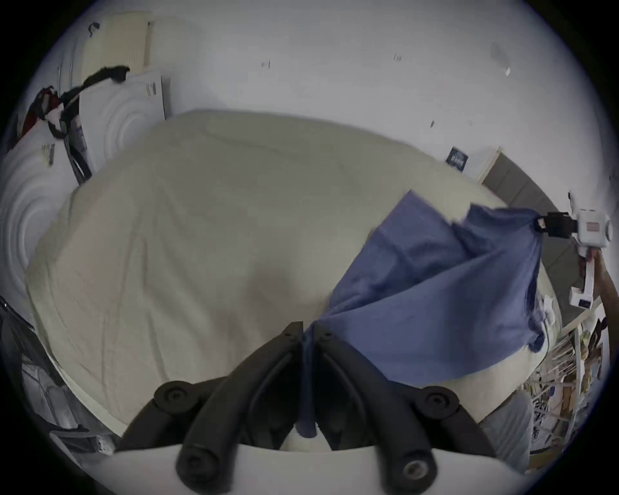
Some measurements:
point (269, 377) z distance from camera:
6.2 centimeters
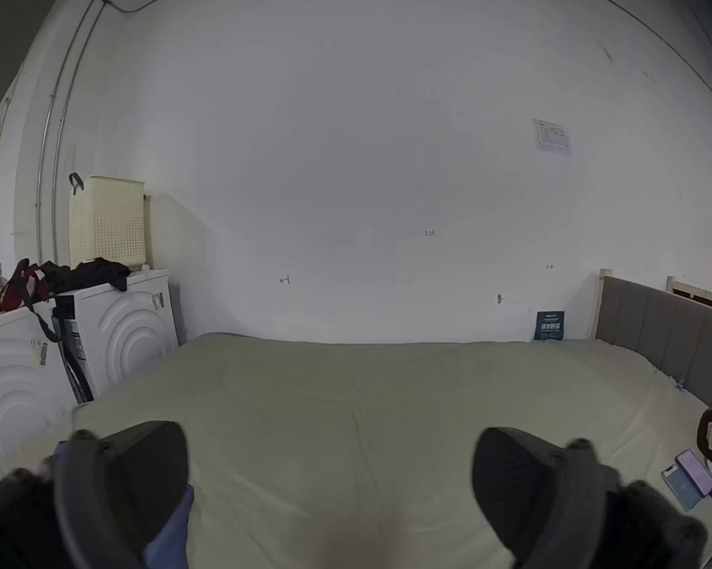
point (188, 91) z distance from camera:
109.9 centimeters
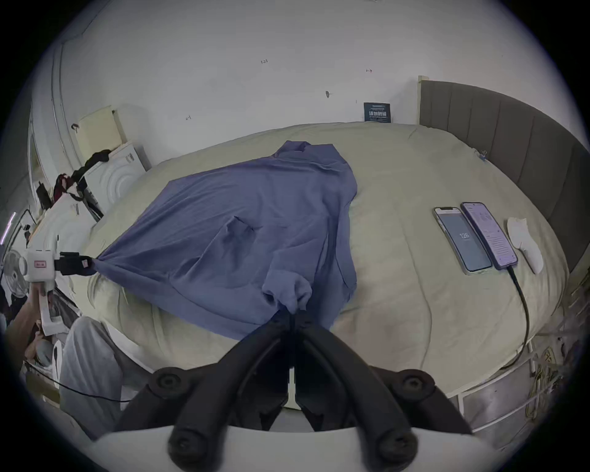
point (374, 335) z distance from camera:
15.4 centimeters
